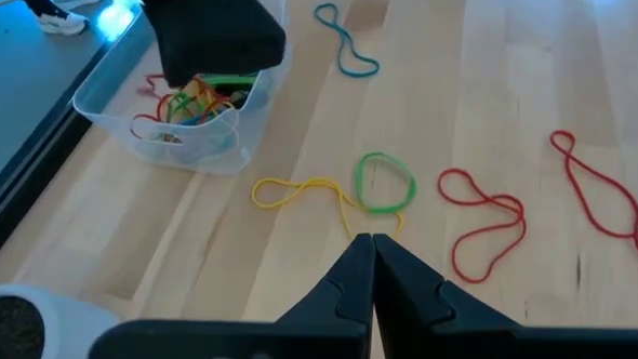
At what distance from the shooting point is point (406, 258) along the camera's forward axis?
8.5 centimetres

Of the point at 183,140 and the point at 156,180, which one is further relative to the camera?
the point at 156,180

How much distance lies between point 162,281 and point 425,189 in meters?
0.232

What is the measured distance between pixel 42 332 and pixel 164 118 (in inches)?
9.26

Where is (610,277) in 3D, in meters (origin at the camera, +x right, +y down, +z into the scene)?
(0.213, 0.072, 0.246)

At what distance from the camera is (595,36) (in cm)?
37.5

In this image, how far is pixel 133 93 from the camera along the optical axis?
1.331 feet

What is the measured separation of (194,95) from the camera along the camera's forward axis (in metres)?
0.359

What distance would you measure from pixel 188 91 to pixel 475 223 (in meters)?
0.301

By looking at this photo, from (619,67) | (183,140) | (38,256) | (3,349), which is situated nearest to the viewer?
(3,349)

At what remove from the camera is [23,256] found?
0.310 m

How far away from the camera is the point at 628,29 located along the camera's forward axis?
0.375 metres

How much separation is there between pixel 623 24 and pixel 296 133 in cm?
38.3

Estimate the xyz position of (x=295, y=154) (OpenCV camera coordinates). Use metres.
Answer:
(-0.022, -0.024, 0.336)

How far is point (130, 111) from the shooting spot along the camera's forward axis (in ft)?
1.280

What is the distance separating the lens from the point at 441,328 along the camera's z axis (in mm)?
54

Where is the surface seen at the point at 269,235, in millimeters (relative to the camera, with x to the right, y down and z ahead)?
(-41, 47, 295)

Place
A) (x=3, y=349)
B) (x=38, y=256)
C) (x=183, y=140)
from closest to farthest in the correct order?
1. (x=3, y=349)
2. (x=183, y=140)
3. (x=38, y=256)

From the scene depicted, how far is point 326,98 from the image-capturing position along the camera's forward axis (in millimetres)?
369

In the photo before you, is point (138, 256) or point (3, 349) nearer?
point (3, 349)

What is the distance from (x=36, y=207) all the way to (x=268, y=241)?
9.19 inches

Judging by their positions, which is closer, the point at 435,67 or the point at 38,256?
the point at 38,256

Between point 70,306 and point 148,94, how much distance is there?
0.251 m
